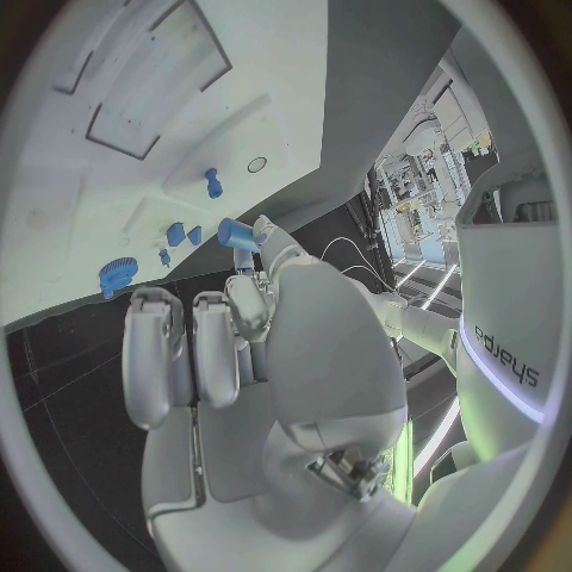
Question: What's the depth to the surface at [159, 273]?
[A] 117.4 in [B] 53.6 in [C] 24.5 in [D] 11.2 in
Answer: D

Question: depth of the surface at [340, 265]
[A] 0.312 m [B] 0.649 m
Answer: B

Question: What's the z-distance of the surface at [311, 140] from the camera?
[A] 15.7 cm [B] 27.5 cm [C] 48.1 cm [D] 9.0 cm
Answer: A

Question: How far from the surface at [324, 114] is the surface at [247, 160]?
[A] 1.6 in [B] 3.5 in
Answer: B

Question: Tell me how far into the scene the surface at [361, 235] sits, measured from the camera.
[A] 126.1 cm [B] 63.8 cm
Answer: B

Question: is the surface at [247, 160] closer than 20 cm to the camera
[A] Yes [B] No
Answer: A

